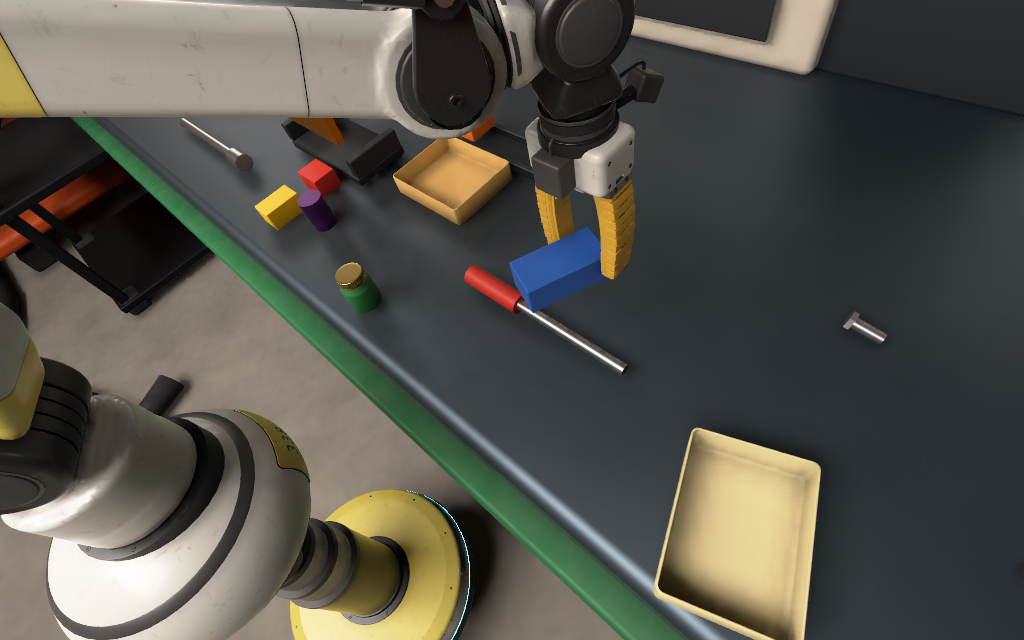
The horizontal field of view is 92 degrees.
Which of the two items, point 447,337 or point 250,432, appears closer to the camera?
point 250,432

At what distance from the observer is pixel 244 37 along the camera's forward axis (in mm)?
271

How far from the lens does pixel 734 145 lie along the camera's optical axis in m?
1.07

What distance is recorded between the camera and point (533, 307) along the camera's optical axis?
0.54 metres

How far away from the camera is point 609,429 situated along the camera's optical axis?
76.9 centimetres

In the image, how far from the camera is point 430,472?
1640 mm

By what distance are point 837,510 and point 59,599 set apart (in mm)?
982

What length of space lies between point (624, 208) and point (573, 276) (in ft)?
0.33

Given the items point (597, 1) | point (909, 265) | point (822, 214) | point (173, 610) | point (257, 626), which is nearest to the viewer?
point (597, 1)

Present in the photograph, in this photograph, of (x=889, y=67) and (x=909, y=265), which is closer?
(x=909, y=265)

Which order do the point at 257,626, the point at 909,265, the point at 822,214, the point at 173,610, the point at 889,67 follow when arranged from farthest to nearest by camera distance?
1. the point at 257,626
2. the point at 889,67
3. the point at 822,214
4. the point at 909,265
5. the point at 173,610

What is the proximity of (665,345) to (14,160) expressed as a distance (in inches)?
104.64

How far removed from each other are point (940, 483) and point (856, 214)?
49.4cm

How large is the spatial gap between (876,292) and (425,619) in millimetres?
1157

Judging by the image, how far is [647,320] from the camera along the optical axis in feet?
2.84

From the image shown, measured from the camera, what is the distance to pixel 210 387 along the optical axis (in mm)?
2009

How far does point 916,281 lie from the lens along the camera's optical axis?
815mm

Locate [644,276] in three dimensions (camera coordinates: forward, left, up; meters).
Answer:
(0.920, -0.248, 0.081)

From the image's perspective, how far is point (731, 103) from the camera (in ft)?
3.77

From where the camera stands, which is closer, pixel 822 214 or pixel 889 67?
pixel 822 214

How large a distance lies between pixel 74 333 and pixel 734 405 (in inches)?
114.06

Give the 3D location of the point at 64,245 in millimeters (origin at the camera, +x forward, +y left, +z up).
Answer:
(2762, 2515, 419)

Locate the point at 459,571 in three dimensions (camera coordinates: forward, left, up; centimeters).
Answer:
(121.6, 13.0, -62.2)
